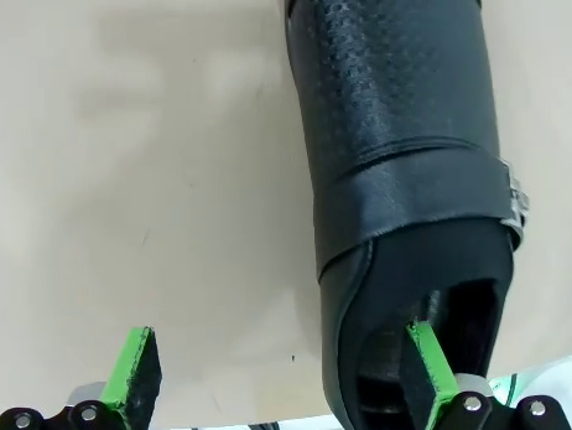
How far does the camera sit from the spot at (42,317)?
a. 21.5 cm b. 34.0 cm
a.
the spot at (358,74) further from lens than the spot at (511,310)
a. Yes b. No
b.
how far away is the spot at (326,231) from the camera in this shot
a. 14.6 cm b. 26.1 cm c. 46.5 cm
a.
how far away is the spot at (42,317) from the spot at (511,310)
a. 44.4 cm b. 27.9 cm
b.
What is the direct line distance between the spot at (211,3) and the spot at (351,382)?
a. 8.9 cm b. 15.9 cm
b.
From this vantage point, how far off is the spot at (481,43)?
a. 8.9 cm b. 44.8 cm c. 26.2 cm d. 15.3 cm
d.
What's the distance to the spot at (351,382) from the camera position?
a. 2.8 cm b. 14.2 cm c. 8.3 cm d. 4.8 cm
b.
